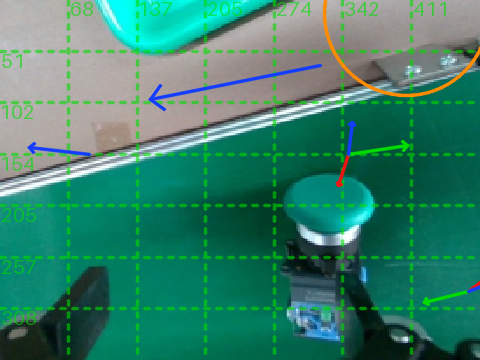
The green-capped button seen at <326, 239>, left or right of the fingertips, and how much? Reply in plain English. 4.2 centimetres to the right, more or less.
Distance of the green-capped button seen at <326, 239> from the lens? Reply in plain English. It's roughly 16.3 centimetres from the lens.
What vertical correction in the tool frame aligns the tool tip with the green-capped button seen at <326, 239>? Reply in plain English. Looks like 1.8 centimetres up.
